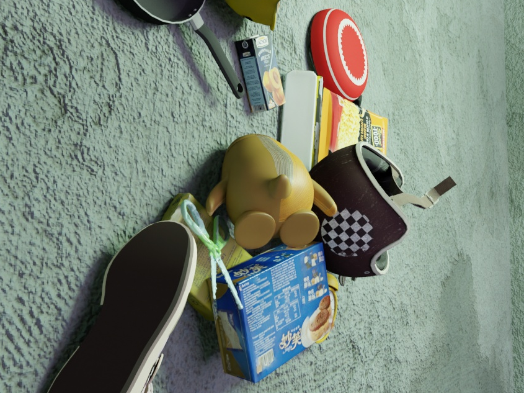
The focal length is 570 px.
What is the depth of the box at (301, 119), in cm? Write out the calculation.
Opposite edges: (315, 72), (307, 169)
Real size across the view ~ 19.0 cm
Size in the image = sqrt((315 - 307)**2 + (169 - 72)**2) = 97 px
Depth = focal length * real size / size in the image = 570 * 19.0 / 97 = 111.6 cm
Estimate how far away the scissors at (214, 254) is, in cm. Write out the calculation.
Opposite edges: (180, 206), (215, 308)
Real size across the view ~ 15.0 cm
Size in the image = sqrt((215 - 180)**2 + (308 - 206)**2) = 108 px
Depth = focal length * real size / size in the image = 570 * 15.0 / 108 = 79.2 cm
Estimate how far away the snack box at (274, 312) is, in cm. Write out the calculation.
Opposite edges: (261, 253), (261, 380)
Real size across the view ~ 19.9 cm
Size in the image = 380 - 253 = 127 px
Depth = focal length * real size / size in the image = 570 * 19.9 / 127 = 89.3 cm
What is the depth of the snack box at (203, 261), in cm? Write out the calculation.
Opposite edges: (180, 193), (211, 320)
Real size across the view ~ 19.6 cm
Size in the image = sqrt((211 - 180)**2 + (320 - 193)**2) = 131 px
Depth = focal length * real size / size in the image = 570 * 19.6 / 131 = 85.3 cm
